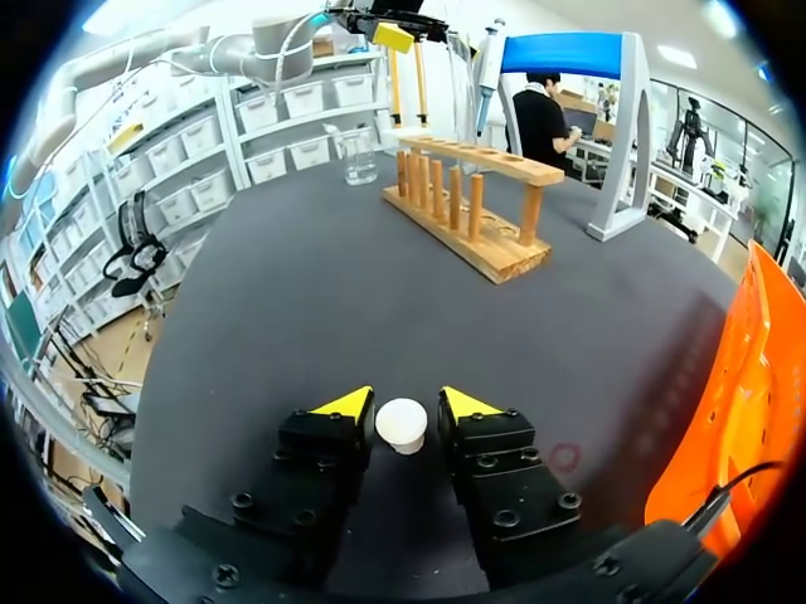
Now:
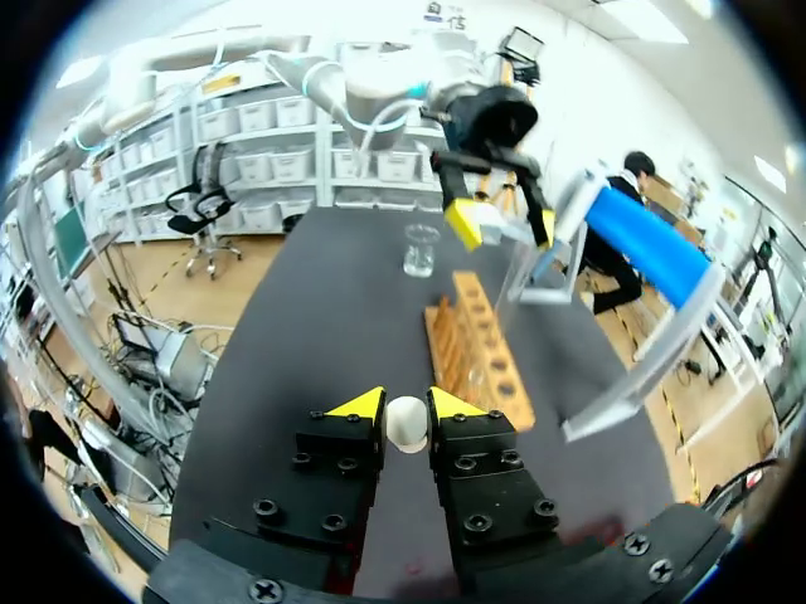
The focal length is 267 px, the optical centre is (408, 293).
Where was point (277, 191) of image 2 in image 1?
[205, 224]
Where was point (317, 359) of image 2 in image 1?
[279, 262]
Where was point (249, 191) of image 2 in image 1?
[179, 234]
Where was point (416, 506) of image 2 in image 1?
[493, 355]
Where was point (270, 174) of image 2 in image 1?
[193, 207]
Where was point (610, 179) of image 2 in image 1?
[518, 95]
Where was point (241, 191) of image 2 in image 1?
[171, 238]
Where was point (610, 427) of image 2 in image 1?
[632, 230]
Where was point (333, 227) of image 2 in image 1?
[265, 189]
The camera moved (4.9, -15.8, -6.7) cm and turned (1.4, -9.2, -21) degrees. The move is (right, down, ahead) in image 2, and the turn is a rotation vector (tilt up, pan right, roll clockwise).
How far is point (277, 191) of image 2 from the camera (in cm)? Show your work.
In image 1: (205, 224)
Lens distortion: too large to triangulate
Depth by eye ≈ 203.4 cm
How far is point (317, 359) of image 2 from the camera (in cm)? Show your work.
In image 1: (279, 262)
Lens distortion: too large to triangulate
Depth by eye ≈ 34.7 cm
